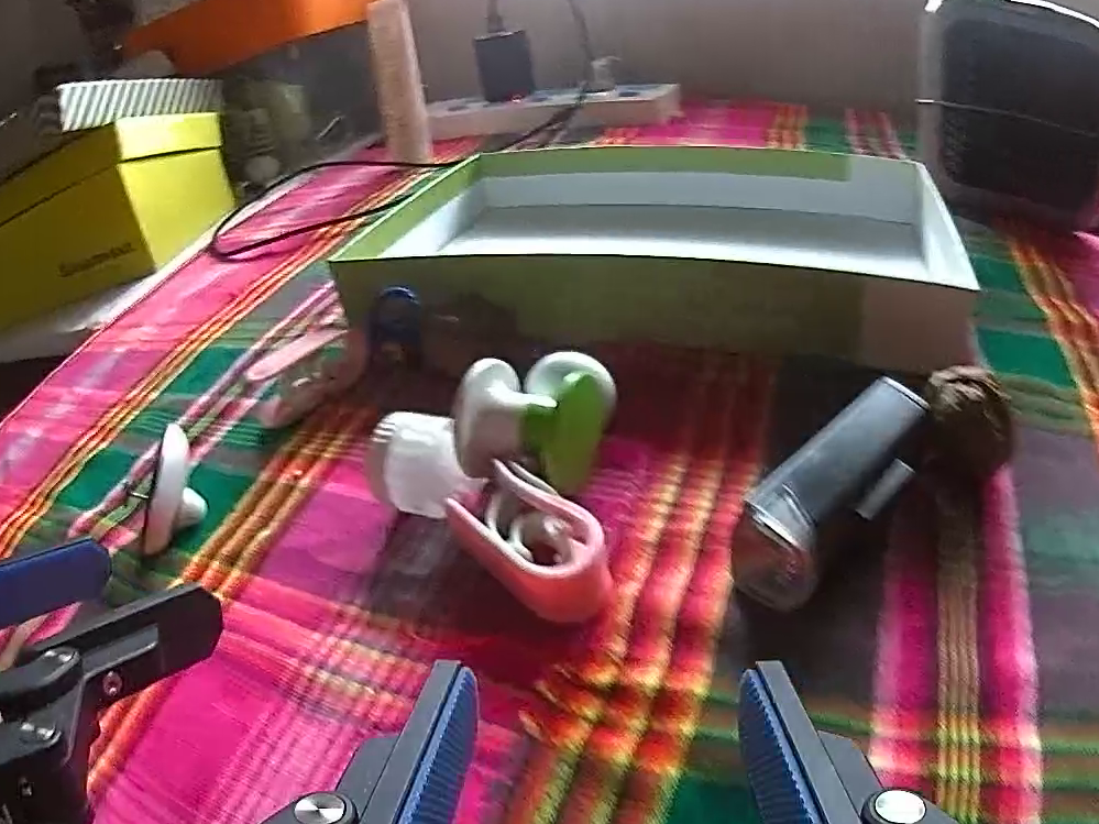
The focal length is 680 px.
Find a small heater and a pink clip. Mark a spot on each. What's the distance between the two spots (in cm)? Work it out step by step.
Small heater: at (1019, 80), depth ≈ 25.1 cm
Pink clip: at (566, 592), depth ≈ 14.6 cm
Difference in the image plane ≈ 33.1 cm
Depth difference = 25.1 - 14.6 = 10.5 cm
Total distance = √(difference in the image plane² + depth difference²) = √(33.1² + 10.5²) = 34.7 cm
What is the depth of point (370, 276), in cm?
24.2
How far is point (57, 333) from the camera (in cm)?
37.9
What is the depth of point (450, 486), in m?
0.175
